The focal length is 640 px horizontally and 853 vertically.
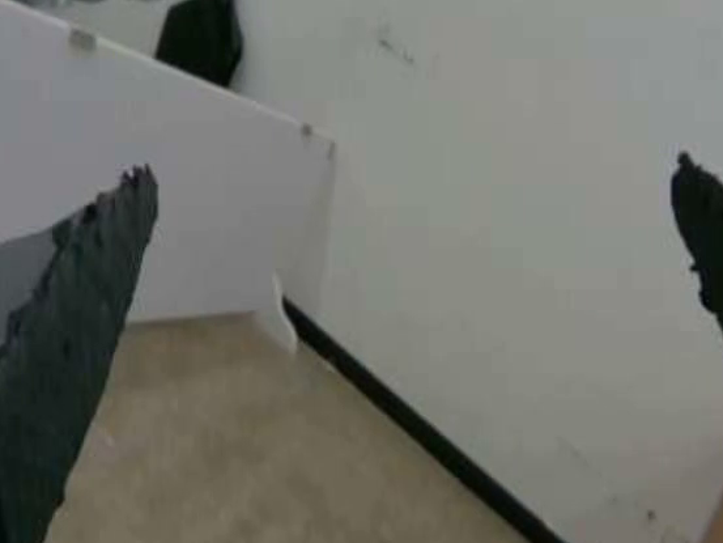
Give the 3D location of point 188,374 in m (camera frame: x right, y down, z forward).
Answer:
(-0.342, 0.152, 1.291)

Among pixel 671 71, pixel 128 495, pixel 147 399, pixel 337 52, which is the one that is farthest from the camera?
pixel 337 52

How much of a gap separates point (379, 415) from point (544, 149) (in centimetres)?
63.7

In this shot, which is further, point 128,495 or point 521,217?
point 521,217

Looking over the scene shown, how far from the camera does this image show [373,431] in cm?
152.9

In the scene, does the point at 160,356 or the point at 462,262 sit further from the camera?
the point at 462,262

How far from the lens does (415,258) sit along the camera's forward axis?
64.33 inches

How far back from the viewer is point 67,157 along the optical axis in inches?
39.42

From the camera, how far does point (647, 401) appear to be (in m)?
1.434

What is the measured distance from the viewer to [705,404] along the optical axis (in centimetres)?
139.0

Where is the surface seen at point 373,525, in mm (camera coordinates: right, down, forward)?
(24, 354, 1233)

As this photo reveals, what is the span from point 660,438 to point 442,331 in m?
0.519

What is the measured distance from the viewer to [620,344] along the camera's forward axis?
1.457 meters

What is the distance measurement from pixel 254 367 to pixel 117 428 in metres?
0.446

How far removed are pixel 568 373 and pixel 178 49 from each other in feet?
4.213

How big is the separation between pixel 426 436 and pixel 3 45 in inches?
44.55

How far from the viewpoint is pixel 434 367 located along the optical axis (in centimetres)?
160.9

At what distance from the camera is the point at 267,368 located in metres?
1.491

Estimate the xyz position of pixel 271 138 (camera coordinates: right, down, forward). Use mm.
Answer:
(-202, -228, 1434)

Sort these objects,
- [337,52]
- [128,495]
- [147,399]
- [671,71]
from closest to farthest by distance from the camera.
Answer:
[128,495], [147,399], [671,71], [337,52]

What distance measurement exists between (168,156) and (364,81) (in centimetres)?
67.3

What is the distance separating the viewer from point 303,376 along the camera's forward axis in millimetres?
1566

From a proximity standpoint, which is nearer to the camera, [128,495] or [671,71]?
[128,495]
